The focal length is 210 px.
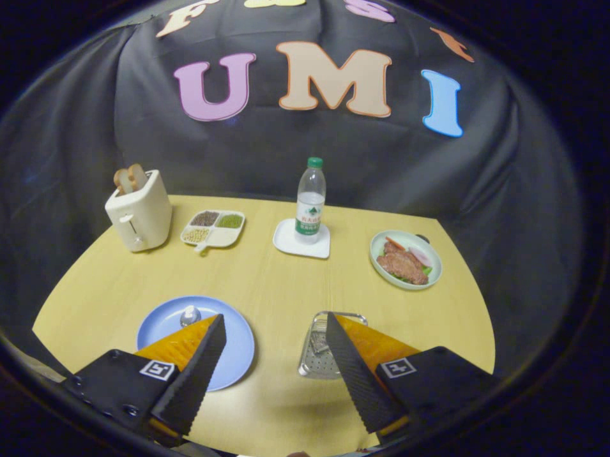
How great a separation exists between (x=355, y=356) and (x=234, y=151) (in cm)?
70.3

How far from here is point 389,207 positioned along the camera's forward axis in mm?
729

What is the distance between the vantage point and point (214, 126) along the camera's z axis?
0.561 metres

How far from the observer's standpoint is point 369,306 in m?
0.380

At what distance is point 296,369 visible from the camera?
26.0 centimetres

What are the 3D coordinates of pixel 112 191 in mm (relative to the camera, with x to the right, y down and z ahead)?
(-831, -202, 609)

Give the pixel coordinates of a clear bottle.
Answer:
(310, 202)

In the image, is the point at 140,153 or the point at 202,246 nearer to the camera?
the point at 202,246

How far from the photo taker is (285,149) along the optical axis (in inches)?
24.45

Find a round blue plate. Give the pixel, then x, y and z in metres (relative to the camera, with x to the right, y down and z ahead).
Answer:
[237,346], at (-0.102, 0.219, 0.273)

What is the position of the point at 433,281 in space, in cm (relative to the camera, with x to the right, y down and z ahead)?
(30.1, 13.5, 40.3)

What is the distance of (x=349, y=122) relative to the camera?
55.5 cm

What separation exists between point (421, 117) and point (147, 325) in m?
0.935

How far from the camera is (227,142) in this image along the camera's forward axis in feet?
1.972

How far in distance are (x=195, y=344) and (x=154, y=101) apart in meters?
0.853

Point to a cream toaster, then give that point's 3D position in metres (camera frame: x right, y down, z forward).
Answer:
[140,216], at (-0.375, -0.038, 0.372)

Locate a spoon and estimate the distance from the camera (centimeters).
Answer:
(190,315), 30.2 centimeters

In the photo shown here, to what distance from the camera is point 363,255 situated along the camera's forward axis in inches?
19.78

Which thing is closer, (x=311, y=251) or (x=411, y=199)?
(x=311, y=251)

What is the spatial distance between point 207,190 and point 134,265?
0.432 metres

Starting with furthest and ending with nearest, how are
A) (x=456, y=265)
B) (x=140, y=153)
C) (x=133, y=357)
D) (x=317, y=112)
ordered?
(x=140, y=153)
(x=317, y=112)
(x=456, y=265)
(x=133, y=357)

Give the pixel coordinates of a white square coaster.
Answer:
(289, 244)

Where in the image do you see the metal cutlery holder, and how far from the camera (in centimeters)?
(317,356), 26.2 centimeters
